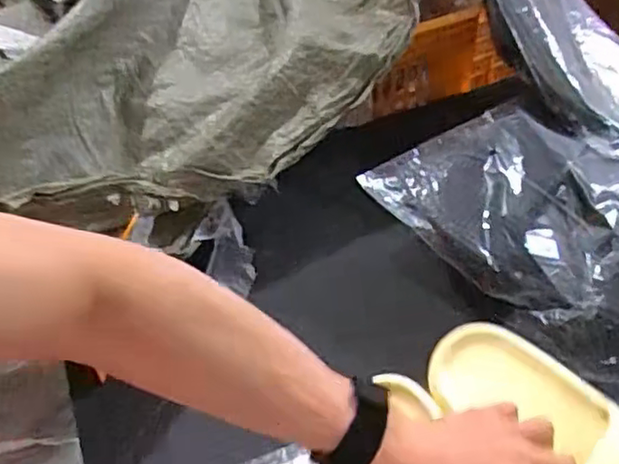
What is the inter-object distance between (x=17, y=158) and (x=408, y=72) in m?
0.45

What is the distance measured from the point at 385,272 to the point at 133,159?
286mm

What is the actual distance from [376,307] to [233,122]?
24.1 centimetres

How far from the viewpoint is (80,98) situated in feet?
2.21

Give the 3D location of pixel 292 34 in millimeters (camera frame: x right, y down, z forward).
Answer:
(-17, -209, 682)

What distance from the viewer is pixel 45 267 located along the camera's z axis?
0.31m

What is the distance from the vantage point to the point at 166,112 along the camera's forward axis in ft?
2.26

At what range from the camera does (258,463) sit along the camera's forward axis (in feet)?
1.74

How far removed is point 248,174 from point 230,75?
0.13m

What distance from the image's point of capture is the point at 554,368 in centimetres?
46.2

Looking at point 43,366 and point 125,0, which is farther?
point 43,366

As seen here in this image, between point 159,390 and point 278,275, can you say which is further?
point 278,275

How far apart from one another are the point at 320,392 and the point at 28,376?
3.857 feet

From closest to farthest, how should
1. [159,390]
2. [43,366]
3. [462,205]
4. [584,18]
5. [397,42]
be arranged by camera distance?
[159,390] → [462,205] → [397,42] → [584,18] → [43,366]

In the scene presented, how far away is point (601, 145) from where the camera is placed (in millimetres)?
655

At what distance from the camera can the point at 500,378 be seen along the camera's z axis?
1.541 ft

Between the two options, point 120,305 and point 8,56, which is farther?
point 8,56

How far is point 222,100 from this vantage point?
2.230 ft

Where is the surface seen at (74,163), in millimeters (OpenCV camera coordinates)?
(-236, -70, 672)

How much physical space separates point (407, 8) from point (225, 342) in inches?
18.86

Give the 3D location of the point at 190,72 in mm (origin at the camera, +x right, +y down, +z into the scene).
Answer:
(-128, -173, 712)

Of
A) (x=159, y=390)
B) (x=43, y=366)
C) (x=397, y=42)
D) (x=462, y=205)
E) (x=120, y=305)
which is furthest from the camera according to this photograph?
(x=43, y=366)

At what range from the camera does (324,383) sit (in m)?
0.36
